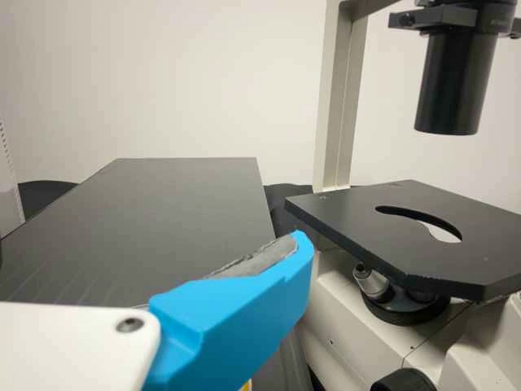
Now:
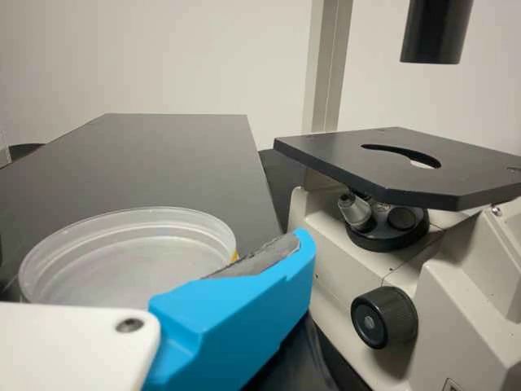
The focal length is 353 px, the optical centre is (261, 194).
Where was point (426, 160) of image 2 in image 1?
[446, 228]
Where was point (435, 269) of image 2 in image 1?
[460, 357]
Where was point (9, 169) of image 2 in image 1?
[17, 236]
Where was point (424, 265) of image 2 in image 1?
[449, 351]
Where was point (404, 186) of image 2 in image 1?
[426, 271]
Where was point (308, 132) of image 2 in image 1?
[320, 188]
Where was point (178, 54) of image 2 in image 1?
[190, 93]
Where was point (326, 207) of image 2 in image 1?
[340, 267]
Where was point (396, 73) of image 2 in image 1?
[406, 108]
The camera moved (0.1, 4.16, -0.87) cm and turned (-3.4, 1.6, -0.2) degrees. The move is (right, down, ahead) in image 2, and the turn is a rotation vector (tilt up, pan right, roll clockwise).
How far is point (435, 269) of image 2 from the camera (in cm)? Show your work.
Match in image 1: (460, 357)
Lens distortion: small
Without the rotation = (460, 357) rotated by (3.4, -1.6, 0.2) degrees = (442, 331)
Parallax in y = 331 − 269 = 62 px
Pixels from centre = 331 − 194 = 137 px
Depth = (focal length × move down − pixels from centre × move ahead) ÷ parallax = (353 × 4.16 − 137 × (-0.87)) ÷ 62 = (1468.48 − (-119.19)) ÷ 62 = 1587.67 ÷ 62 = 25.6 cm
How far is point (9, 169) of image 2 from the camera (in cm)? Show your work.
Match in image 1: (17, 236)
Lens distortion: small
Without the rotation = (17, 236) rotated by (3.4, -1.6, 0.2) degrees = (3, 215)
Parallax in y = 215 − 169 = 46 px
Pixels from centre = 215 − 194 = 21 px
Depth = (focal length × move down − pixels from centre × move ahead) ÷ parallax = (353 × 4.16 − 21 × (-0.87)) ÷ 46 = (1468.48 − (-18.27)) ÷ 46 = 1486.75 ÷ 46 = 32.3 cm
